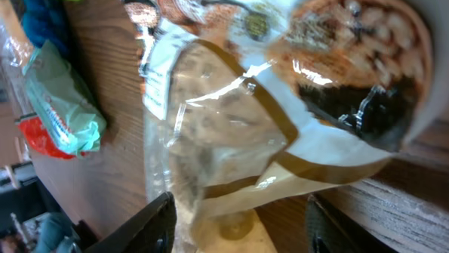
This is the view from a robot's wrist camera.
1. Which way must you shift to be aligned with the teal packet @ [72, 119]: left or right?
left
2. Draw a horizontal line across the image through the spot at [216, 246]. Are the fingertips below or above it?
above
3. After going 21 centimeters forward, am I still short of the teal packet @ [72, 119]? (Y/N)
N
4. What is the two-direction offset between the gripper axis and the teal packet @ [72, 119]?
left: 16.1 centimeters, then down: 2.9 centimeters
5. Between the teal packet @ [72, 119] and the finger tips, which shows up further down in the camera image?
the finger tips
